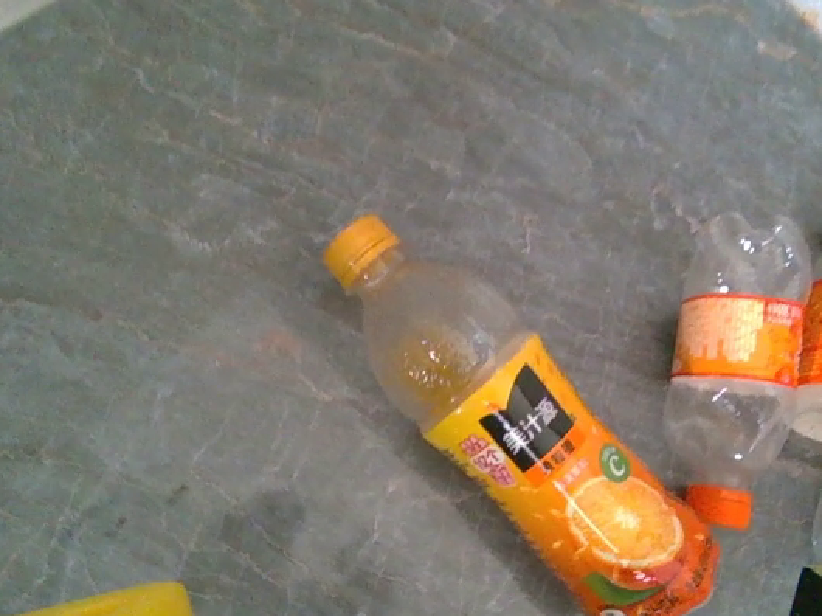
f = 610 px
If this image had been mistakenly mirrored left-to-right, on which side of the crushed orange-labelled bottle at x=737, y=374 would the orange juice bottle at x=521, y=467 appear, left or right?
right
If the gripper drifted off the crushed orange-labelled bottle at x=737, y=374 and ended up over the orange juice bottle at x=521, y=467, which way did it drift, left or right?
left
